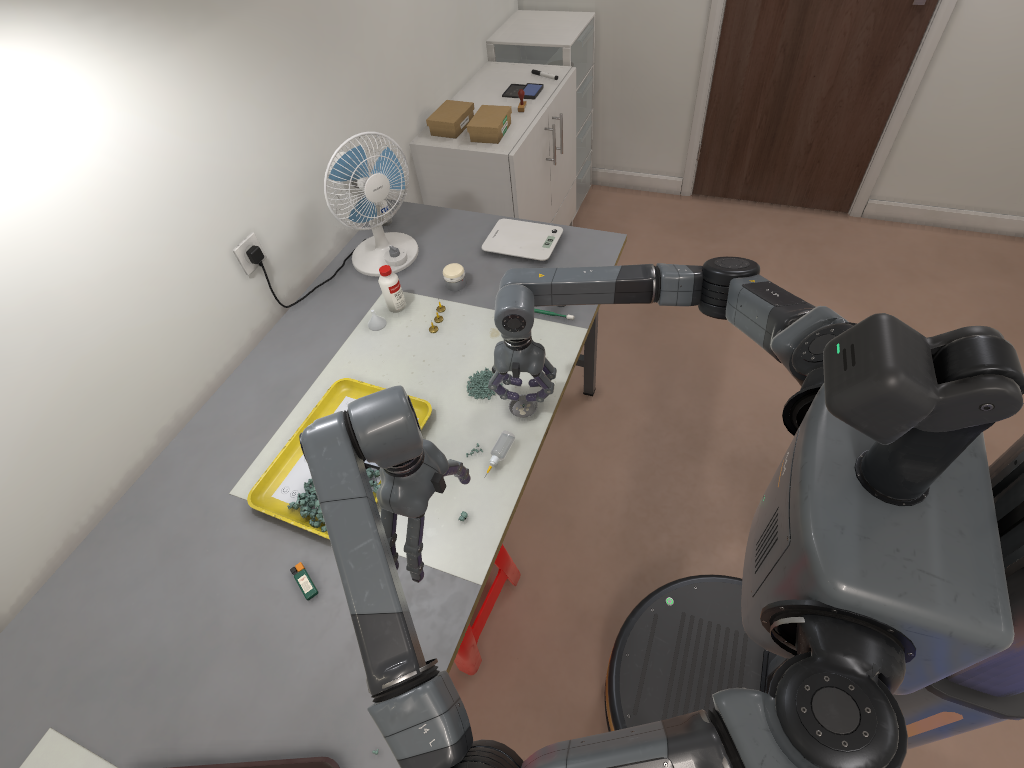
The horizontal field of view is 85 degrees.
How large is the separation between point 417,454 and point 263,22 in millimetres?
1289

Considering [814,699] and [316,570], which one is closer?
[814,699]

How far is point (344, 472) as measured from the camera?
0.646 meters

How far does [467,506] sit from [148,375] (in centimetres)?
81.9

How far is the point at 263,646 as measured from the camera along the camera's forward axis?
1.032 metres

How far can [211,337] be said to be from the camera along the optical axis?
4.771ft

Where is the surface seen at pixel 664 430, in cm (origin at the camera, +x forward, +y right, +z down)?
(213.2, 58.2, 17.7)

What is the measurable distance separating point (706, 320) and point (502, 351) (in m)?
1.576

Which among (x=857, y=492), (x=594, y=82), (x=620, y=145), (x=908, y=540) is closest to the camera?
(x=908, y=540)

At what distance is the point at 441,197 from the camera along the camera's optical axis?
2234 millimetres

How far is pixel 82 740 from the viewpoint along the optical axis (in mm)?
959

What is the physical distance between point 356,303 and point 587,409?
1.019 meters

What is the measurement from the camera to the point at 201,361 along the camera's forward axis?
1.442 metres

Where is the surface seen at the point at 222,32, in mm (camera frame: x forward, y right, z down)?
(1289, -668, -811)

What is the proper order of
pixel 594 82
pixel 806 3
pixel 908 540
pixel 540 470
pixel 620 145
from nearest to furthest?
pixel 908 540
pixel 540 470
pixel 806 3
pixel 594 82
pixel 620 145

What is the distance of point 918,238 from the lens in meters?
2.704

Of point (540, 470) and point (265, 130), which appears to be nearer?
point (265, 130)

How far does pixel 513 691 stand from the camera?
1.610 metres

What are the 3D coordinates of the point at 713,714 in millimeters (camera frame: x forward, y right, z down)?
(546, 197, 323)

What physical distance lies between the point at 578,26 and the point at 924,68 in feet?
4.748

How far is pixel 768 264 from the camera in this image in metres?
2.681

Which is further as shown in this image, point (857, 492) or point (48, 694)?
point (48, 694)

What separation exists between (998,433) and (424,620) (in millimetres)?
2147
